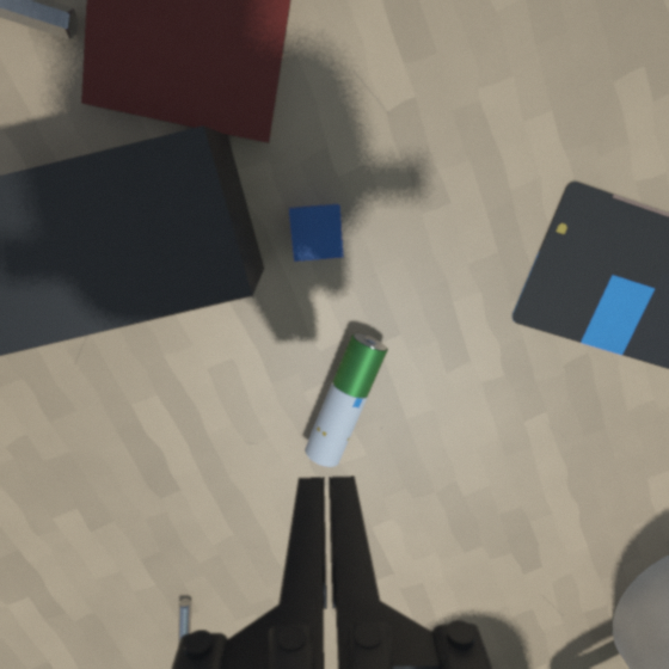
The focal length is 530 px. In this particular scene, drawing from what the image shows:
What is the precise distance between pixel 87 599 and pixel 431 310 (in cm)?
19.2

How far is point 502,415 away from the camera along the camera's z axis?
0.210 m

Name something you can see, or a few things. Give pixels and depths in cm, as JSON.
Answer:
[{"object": "tile", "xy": [186, 61], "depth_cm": 16.3}, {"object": "block", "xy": [315, 232], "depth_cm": 17.5}, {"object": "card", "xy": [602, 276], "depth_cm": 19.4}, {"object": "battery", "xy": [345, 399], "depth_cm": 19.0}]

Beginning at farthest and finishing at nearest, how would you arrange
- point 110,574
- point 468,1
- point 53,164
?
point 110,574 → point 468,1 → point 53,164

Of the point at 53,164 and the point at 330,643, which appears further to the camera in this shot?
the point at 330,643

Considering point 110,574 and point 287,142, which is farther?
point 110,574

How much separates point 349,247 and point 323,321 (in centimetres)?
2.9

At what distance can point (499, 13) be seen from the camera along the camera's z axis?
16.7 cm

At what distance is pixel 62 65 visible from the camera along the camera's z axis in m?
0.166

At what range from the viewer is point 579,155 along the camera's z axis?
181 mm

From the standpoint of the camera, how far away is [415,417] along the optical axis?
0.685 ft

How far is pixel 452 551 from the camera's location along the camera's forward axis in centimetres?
23.0

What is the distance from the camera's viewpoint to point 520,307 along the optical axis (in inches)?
7.72

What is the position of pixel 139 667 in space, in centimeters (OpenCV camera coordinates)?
(-9.0, 15.3, 24.1)

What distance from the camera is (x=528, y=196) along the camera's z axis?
185mm

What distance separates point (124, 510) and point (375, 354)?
124mm

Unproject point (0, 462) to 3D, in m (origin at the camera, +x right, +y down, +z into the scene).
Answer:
(-0.131, 0.050, 0.206)

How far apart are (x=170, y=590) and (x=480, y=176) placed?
212 mm
